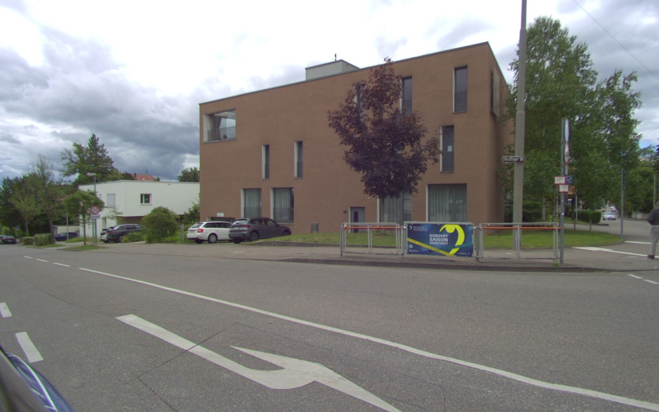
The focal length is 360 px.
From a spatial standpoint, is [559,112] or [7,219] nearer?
[559,112]

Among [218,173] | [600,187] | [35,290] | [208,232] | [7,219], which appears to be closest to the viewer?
[35,290]

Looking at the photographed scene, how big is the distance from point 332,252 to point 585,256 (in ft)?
25.7

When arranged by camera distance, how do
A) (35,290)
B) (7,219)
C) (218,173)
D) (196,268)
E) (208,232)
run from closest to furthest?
(35,290) < (196,268) < (208,232) < (218,173) < (7,219)

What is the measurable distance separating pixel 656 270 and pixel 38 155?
45021 mm

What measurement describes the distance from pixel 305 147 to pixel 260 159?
4.32m

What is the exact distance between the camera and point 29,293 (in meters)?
7.87

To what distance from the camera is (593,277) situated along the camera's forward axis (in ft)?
26.8

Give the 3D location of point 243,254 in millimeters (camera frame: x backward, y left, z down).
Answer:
(-15787, 3755, 2055)

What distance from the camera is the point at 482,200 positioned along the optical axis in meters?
19.3

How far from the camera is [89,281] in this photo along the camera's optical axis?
9.43 m

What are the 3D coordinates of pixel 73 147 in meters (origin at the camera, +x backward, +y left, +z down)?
(-72.76, 51.49, -11.45)

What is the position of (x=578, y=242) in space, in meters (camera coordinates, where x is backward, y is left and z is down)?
(-14.07, -9.63, 1.35)

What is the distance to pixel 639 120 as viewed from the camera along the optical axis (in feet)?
63.5

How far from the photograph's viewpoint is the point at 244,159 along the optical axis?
2860 centimetres

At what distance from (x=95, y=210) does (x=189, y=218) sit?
20.1 metres

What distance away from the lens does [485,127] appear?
19193 mm

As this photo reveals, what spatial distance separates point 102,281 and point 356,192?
1618 cm

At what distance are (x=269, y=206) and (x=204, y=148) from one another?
8628 millimetres

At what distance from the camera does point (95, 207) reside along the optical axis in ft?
88.0

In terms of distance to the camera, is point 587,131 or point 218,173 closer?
point 587,131

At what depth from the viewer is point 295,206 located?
2595cm

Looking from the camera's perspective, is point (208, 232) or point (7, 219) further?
point (7, 219)
